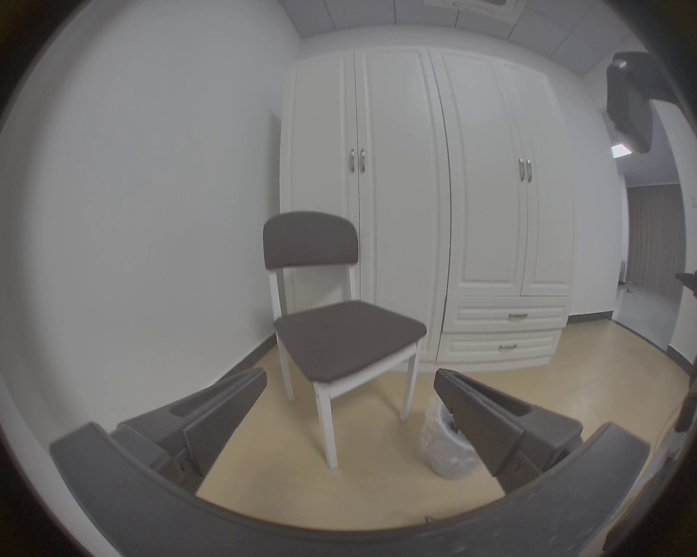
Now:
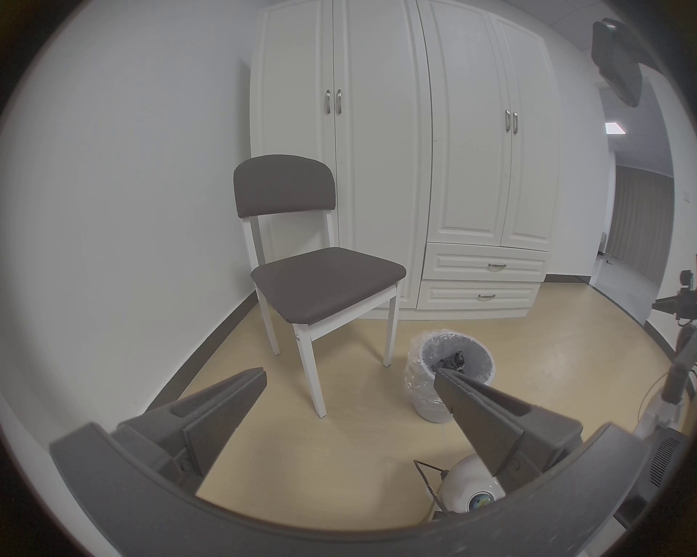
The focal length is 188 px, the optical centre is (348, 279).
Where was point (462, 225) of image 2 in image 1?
[481, 277]
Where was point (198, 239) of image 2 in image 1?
[224, 282]
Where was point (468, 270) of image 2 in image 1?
[488, 322]
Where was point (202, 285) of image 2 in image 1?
[225, 326]
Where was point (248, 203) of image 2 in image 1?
[275, 257]
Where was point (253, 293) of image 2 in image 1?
[272, 336]
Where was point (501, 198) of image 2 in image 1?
[519, 248]
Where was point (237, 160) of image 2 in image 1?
[265, 211]
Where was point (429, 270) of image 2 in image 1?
[449, 323]
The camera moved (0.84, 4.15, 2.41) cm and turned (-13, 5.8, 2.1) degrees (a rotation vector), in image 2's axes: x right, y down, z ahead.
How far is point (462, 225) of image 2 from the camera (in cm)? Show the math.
Same point in image 1: (481, 277)
Lens distortion: too large to triangulate
Depth by eye ≈ 76.0 cm
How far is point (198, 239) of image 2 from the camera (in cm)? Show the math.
Same point in image 1: (224, 282)
Lens distortion: too large to triangulate
Depth by eye ≈ 70.2 cm
